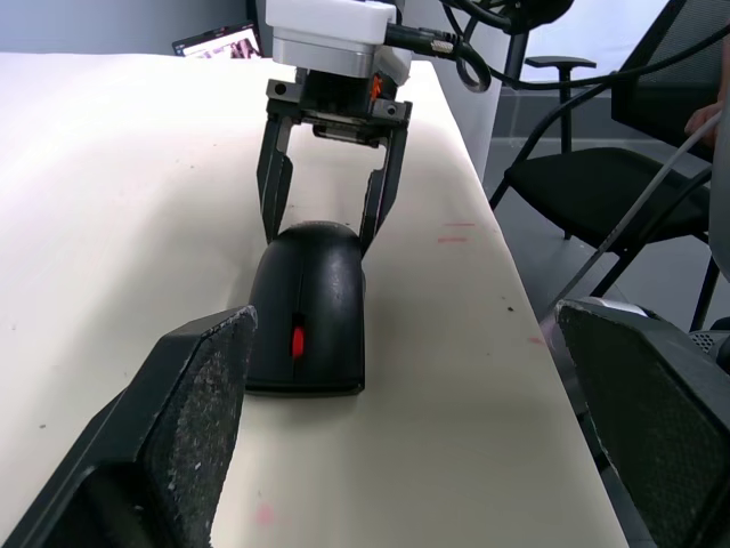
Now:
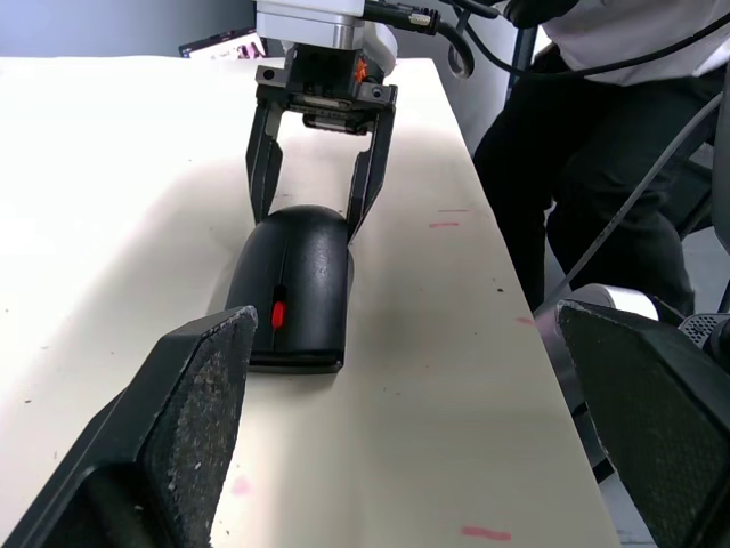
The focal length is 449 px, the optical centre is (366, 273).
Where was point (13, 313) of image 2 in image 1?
[16, 329]
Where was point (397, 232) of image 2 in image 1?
[405, 246]
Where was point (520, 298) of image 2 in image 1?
[530, 317]
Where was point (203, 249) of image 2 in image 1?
[210, 262]
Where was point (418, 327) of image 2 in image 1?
[431, 346]
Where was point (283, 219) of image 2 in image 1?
[296, 239]
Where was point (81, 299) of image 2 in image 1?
[87, 315]
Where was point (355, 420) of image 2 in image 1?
[374, 445]
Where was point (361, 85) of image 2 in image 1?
[375, 101]
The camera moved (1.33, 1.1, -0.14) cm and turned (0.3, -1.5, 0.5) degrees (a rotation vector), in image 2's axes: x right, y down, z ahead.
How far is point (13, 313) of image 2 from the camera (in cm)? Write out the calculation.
Same point in image 1: (16, 329)
Lens distortion: too large to triangulate
Depth by eye ≈ 24.1 cm
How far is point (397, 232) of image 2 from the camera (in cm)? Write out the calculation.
Same point in image 1: (405, 246)
Lens distortion: small
Corrected for the turn = (405, 246) rotated by (-0.3, 1.5, -0.5) degrees = (417, 248)
Shift in x = 417 - 397 = 20 px
Pixels from centre = 417 - 366 = 51 px
Depth = (focal length × move right - pixels from centre × move ahead) / shift = (449 × 1.33 - 51 × (-0.14)) / 20 = (597.17 - (-7.14)) / 20 = 604.31 / 20 = 30.2 cm
